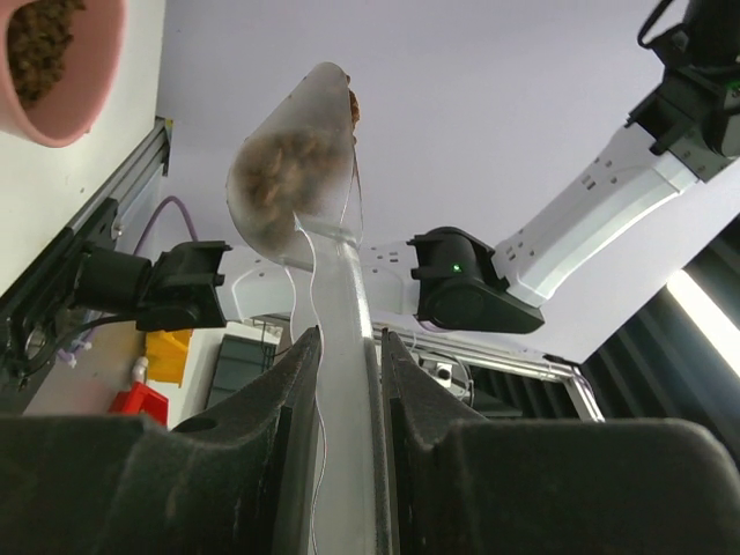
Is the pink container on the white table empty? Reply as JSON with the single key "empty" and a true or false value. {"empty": false}
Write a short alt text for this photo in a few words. Robot gripper with brown pieces near a pink container
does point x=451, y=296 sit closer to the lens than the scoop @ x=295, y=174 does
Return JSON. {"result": false}
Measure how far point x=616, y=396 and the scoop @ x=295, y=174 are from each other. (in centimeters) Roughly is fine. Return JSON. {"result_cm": 262}
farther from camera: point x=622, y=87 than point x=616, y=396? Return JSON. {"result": false}
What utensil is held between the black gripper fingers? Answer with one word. scoop
